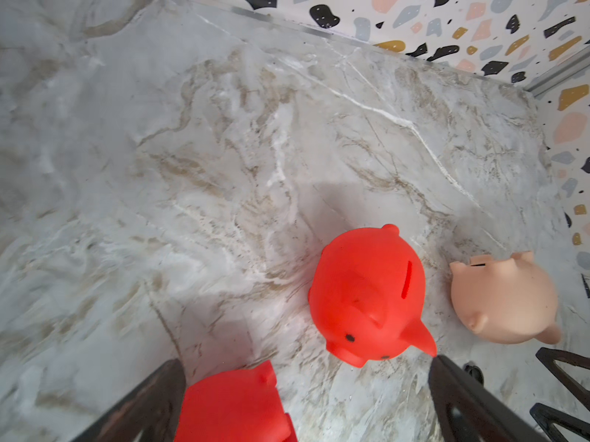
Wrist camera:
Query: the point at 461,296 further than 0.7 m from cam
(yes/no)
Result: no
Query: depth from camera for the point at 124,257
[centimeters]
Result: 22.4
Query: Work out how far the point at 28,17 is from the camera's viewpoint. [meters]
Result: 0.240
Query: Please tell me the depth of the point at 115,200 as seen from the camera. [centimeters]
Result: 23.1
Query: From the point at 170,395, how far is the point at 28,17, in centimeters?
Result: 33.2
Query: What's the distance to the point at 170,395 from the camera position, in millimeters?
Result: 86
